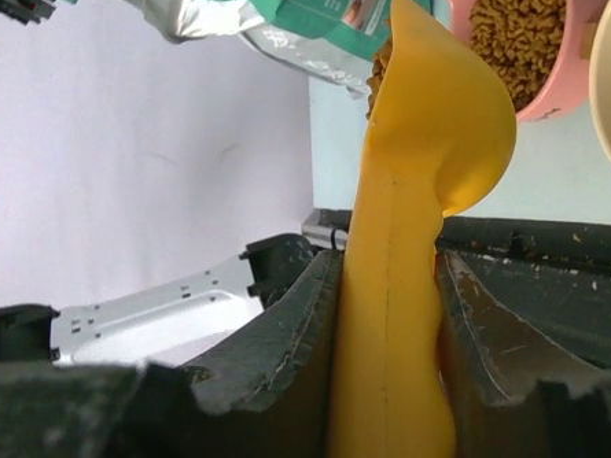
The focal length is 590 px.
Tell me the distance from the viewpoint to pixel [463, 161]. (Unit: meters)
It's about 0.157 m away.

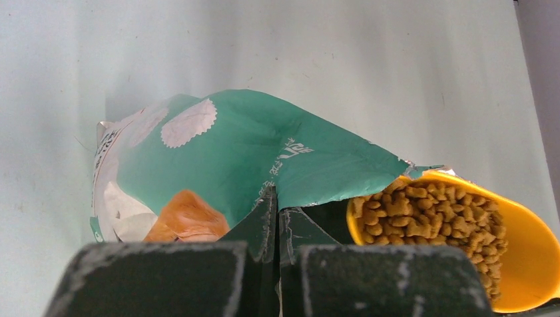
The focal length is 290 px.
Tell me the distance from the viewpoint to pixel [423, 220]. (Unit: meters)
It's about 0.159 m away.

